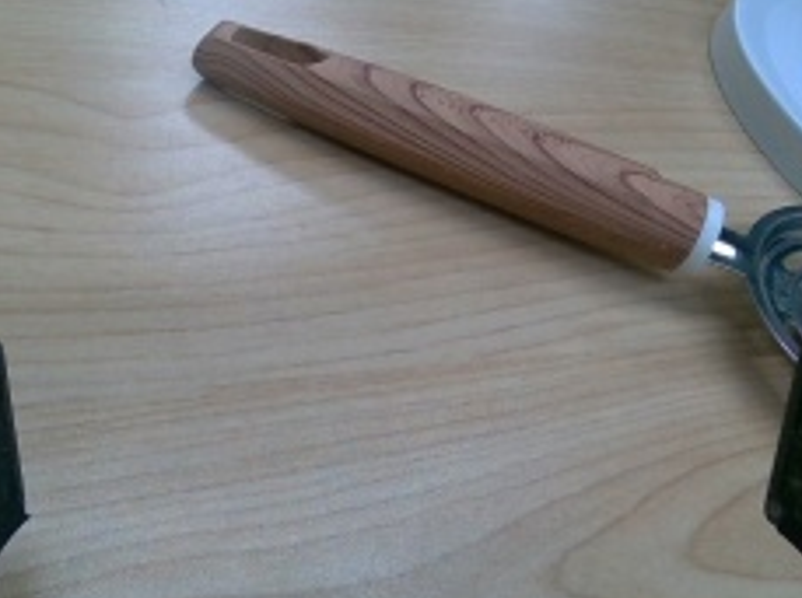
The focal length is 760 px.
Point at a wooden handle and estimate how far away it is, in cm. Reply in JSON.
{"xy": [520, 166], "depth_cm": 16.2}
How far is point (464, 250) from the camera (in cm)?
16.5
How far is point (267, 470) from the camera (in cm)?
12.3
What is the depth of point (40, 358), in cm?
12.5
